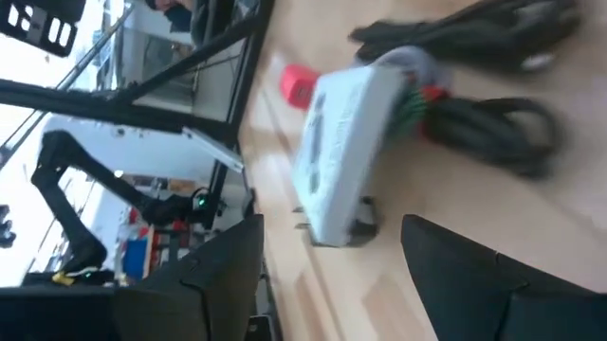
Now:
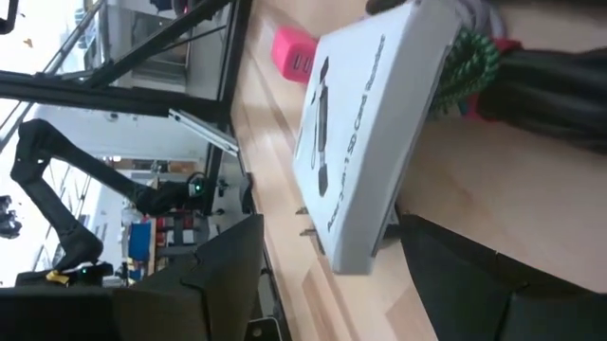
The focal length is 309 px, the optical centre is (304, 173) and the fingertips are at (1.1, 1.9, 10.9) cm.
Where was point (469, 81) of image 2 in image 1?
[409, 117]
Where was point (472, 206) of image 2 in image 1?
[426, 207]
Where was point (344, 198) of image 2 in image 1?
[327, 191]
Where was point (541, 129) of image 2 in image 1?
[459, 149]
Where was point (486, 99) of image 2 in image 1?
[425, 128]
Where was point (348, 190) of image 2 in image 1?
[330, 186]
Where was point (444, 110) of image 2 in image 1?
[397, 133]
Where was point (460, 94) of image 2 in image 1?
[406, 124]
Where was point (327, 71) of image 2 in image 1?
[323, 104]
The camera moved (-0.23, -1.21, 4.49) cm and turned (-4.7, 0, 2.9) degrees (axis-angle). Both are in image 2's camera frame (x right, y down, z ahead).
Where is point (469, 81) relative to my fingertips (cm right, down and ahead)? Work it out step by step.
Match in image 1: (409, 117)
Lens distortion: small
Corrected for the turn = (409, 117) rotated by (4.7, 0, -2.9) degrees = (407, 85)
Disparity in x = 407 - 469 = -62 px
Pixels from centre = 407 - 304 = 103 px
Depth = (focal length * move right - pixels from centre * move ahead) / disparity = (309 * (-0.23) - 103 * 4.49) / (-62) = (-71.07 - 462.47) / (-62) = -533.54 / (-62) = 8.6 cm
Right of the camera = (x - centre x) * depth / focal length = (469 - 304) * 8.6 / 309 = 4.6 cm
Down from the camera = (y - centre y) * depth / focal length = (81 - 173) * 8.6 / 309 = -2.6 cm
Offset = (right, down, depth) - fingertips = (4.6, -2.6, 8.6) - (1.1, 1.9, 10.9) = (3.5, -4.5, -2.3) cm
Between the fingers? no
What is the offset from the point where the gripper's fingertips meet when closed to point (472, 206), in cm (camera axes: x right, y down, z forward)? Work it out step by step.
Match in image 1: (426, 207)
Lens distortion: small
Corrected for the turn = (426, 207) rotated by (4.7, 0, -2.9) degrees = (426, 175)
Disparity in x = 426 - 472 = -46 px
Pixels from centre = 426 - 304 = 122 px
Depth = (focal length * move right - pixels from centre * move ahead) / disparity = (309 * (-0.23) - 122 * 4.49) / (-46) = (-71.07 - 547.78) / (-46) = -618.85 / (-46) = 13.5 cm
Right of the camera = (x - centre x) * depth / focal length = (472 - 304) * 13.5 / 309 = 7.3 cm
Down from the camera = (y - centre y) * depth / focal length = (206 - 173) * 13.5 / 309 = 1.4 cm
Offset = (right, down, depth) - fingertips = (7.3, 1.4, 13.5) - (1.1, 1.9, 10.9) = (6.2, -0.5, 2.6) cm
Between the fingers? no
